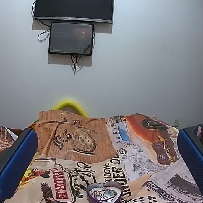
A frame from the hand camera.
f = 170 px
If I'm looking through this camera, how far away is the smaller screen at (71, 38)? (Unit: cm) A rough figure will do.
145 centimeters.

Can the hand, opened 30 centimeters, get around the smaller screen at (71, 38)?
No.

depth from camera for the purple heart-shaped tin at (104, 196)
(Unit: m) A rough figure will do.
0.39 meters.

